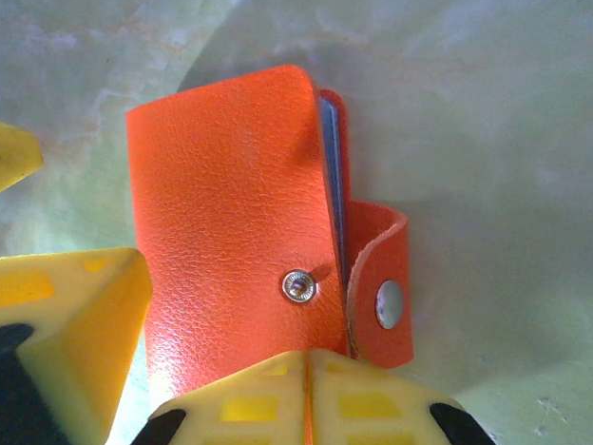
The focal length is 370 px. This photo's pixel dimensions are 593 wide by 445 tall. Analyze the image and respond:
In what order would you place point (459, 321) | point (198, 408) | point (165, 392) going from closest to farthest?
point (198, 408) → point (459, 321) → point (165, 392)

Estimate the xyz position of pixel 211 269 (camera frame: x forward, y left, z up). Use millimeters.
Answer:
(102, 23, -13)

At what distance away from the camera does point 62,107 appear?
0.152 metres

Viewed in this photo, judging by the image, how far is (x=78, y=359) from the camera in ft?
0.199

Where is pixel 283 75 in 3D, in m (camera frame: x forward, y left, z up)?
(0.088, 0.003, 0.035)

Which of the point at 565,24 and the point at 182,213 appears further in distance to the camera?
the point at 182,213

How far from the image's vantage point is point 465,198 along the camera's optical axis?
86 mm

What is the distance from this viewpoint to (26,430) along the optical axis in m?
0.057

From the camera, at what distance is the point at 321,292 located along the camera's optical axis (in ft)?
0.293

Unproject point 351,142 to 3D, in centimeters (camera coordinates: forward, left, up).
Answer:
(9.8, -1.4, 2.1)

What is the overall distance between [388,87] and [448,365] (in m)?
0.071

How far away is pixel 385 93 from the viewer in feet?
0.304

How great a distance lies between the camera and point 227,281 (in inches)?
3.94

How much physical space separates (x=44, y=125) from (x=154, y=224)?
3.67 inches

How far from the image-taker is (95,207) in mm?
148

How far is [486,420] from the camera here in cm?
8.8

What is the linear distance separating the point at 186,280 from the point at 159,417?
0.047 metres

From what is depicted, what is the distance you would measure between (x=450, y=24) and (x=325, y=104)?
0.034m

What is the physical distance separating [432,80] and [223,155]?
55mm

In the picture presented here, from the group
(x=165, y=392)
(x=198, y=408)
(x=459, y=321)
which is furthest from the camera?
(x=165, y=392)

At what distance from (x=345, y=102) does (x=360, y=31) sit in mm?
18

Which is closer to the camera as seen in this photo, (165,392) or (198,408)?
(198,408)
